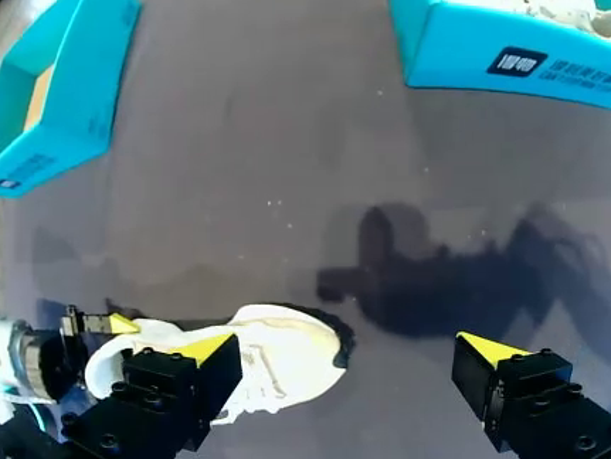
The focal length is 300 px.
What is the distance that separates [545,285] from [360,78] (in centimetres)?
32.5

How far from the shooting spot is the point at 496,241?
27.3 cm

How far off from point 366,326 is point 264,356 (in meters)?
0.116

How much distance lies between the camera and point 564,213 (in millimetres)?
257

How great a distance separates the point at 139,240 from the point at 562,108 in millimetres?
577

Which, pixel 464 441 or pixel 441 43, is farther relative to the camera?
pixel 464 441

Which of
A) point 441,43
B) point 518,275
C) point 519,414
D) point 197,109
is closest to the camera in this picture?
point 519,414

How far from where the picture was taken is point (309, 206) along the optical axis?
307 millimetres

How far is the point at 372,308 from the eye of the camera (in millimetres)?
294

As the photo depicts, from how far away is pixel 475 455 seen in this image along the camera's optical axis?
0.263m

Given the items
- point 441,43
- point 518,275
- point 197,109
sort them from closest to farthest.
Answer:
point 441,43 < point 518,275 < point 197,109

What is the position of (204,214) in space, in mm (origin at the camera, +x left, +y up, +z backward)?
(115, 17, -327)

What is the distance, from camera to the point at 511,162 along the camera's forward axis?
0.272 m

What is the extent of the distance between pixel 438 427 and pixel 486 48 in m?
0.417

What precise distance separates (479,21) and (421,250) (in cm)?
22.6

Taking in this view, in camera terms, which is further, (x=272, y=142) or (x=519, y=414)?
(x=272, y=142)

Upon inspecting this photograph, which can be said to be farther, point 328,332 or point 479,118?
point 479,118

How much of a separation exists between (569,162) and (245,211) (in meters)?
0.399

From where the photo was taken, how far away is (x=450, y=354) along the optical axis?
10.93 inches

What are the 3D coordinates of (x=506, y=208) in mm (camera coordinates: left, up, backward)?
(-218, 23, -272)

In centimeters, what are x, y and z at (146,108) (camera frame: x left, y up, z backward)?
(22.7, 16.5, -35.0)

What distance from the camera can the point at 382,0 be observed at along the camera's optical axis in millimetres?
302

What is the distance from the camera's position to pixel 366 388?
0.955ft
